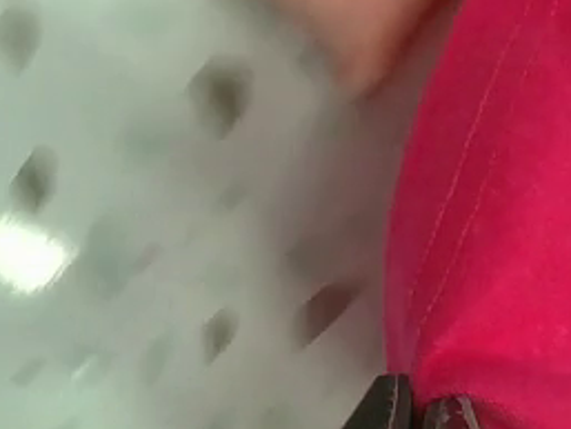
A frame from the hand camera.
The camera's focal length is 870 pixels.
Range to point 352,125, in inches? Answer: I'd say 11.2 in.
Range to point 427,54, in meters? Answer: That's 0.295 m.
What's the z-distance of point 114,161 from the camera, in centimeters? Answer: The camera is 25.2 cm from point 114,161.
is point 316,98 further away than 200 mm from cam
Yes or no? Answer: yes
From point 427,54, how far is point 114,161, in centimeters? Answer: They're about 11.1 cm apart.
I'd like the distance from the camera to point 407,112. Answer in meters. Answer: It's 0.294 m away.
